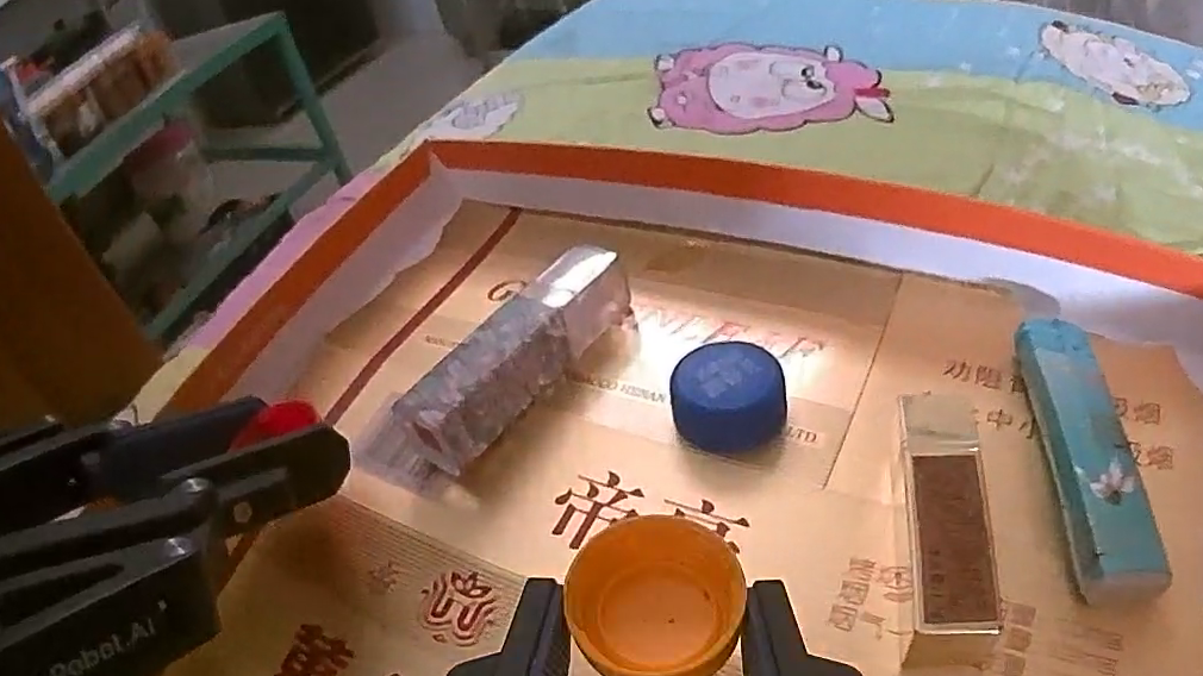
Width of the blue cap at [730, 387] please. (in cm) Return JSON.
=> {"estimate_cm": 2.9}
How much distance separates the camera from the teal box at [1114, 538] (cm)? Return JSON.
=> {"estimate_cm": 13.9}
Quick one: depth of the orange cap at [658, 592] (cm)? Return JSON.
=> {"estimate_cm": 12.6}
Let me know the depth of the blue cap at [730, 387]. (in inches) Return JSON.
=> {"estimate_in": 7.2}
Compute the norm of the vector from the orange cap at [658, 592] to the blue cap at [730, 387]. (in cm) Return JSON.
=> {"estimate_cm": 7.0}
